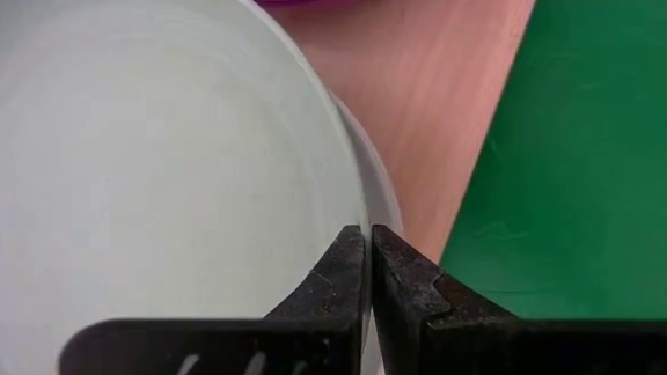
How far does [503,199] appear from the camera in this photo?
19.0 centimetres

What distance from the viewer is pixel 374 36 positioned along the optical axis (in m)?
0.171

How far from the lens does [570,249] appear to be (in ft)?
0.589

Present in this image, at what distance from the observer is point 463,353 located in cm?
4.8

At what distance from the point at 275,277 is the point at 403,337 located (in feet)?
0.256

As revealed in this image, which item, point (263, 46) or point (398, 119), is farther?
point (398, 119)

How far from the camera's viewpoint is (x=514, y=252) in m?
0.189

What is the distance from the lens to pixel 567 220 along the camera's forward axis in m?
0.179

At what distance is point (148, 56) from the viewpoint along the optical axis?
14.8cm

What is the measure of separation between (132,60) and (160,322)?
0.147m

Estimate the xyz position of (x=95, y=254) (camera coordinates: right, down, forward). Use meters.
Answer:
(-0.104, 0.029, 0.164)

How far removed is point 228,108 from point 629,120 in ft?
0.574

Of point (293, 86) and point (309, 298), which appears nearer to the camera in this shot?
point (309, 298)

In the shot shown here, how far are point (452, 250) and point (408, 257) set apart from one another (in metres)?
0.128

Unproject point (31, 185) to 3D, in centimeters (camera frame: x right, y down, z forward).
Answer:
(-13.1, -0.1, 16.2)

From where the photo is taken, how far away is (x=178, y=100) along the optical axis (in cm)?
14.9

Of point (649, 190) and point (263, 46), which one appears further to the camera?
point (649, 190)
